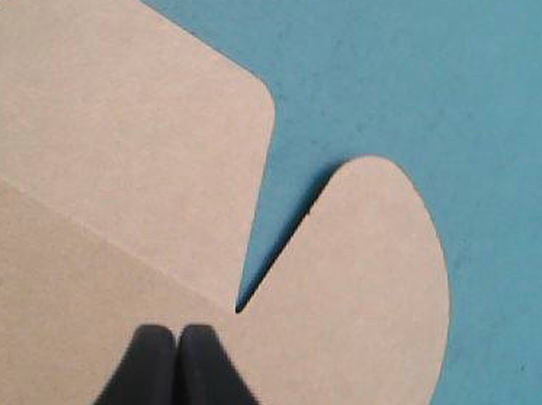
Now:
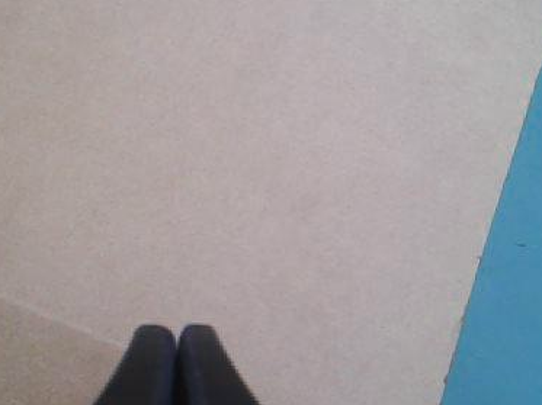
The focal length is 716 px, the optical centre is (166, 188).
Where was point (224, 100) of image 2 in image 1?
out of view
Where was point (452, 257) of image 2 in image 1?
out of view
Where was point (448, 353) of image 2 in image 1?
out of view
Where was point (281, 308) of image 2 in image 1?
out of view
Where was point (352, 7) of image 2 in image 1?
out of view
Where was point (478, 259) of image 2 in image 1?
out of view
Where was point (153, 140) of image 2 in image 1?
out of view
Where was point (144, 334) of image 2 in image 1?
on the gripper
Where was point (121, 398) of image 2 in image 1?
on the gripper
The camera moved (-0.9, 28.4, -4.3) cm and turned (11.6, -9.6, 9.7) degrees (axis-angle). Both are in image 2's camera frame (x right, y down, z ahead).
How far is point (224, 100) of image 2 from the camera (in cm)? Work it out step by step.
Match in image 1: out of view, so can't triangulate
Depth by eye ≈ 30.3 cm
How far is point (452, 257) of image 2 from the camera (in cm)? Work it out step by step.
Match in image 1: out of view, so can't triangulate
Depth by eye ≈ 28.6 cm
